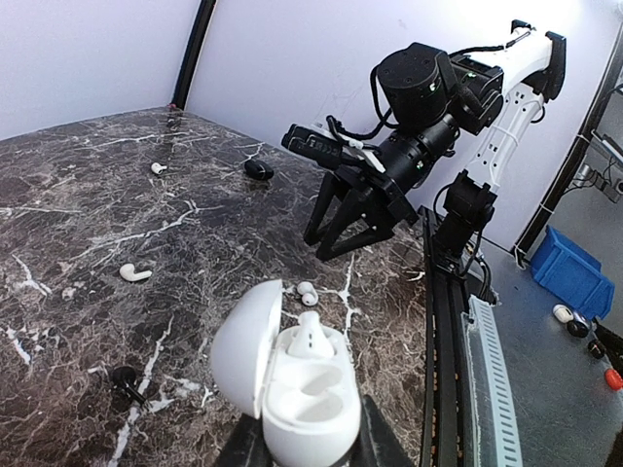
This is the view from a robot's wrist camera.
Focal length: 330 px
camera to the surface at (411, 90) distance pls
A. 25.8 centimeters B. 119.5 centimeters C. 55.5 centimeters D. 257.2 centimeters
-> A
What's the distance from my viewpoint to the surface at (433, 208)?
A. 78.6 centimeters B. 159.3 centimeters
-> A
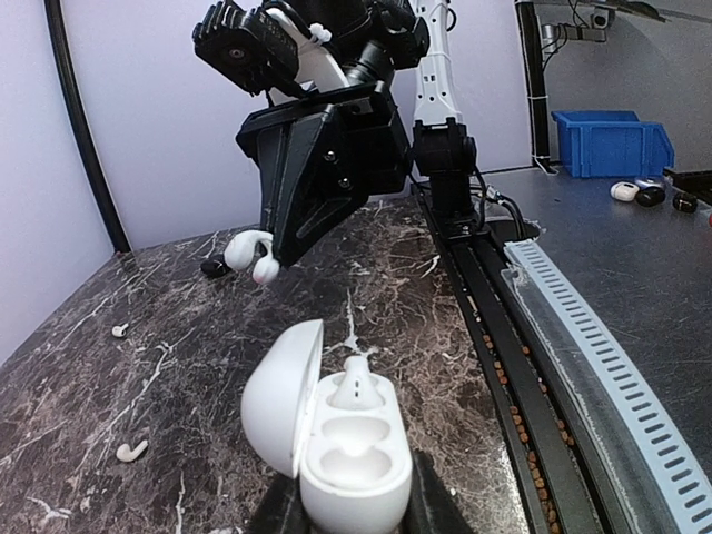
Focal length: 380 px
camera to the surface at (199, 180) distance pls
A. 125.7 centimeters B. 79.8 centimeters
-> B
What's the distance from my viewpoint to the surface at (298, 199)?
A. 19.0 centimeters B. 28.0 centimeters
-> A
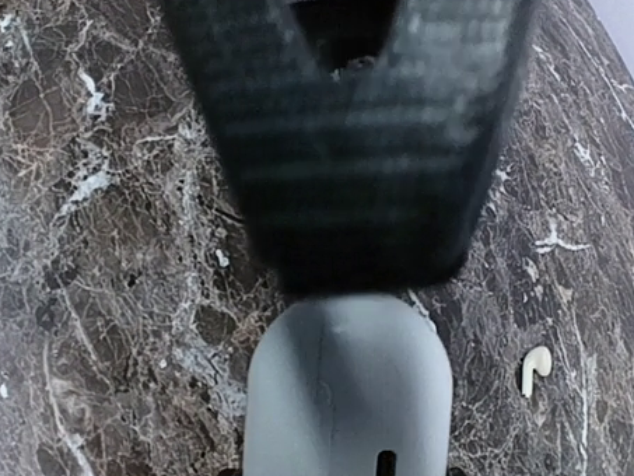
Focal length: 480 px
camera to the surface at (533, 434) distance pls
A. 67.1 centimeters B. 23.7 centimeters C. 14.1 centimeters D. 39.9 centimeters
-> B
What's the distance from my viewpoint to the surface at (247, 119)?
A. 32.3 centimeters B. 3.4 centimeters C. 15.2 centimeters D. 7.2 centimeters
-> B
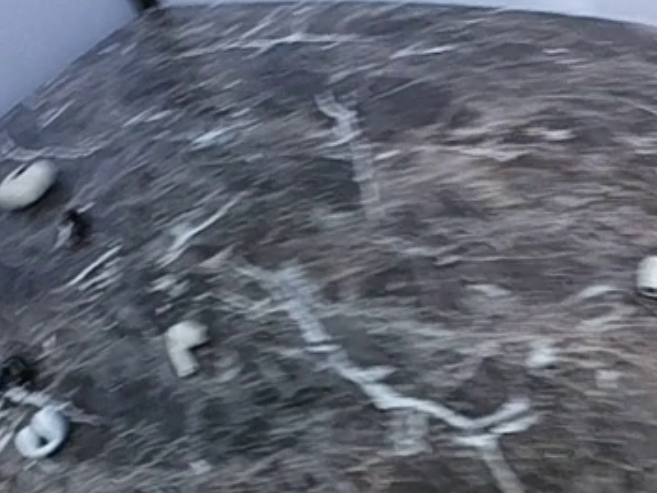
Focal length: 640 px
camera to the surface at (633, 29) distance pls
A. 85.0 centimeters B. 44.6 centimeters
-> B
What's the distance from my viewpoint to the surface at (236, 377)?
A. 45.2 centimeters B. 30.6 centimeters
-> B
